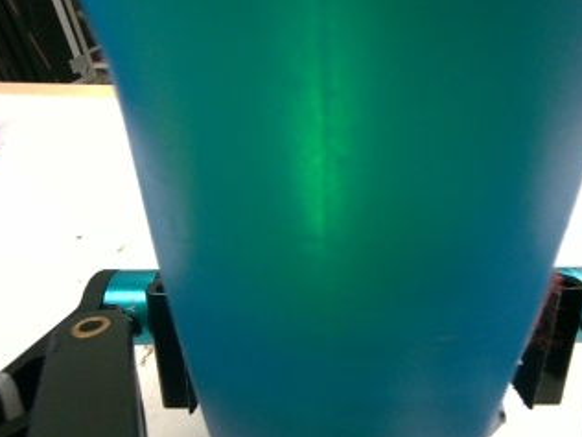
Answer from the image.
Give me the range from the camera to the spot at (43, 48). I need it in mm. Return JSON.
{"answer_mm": 2470}
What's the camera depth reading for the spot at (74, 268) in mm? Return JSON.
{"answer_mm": 216}
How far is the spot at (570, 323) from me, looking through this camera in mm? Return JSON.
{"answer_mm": 78}
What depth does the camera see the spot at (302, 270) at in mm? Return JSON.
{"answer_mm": 44}
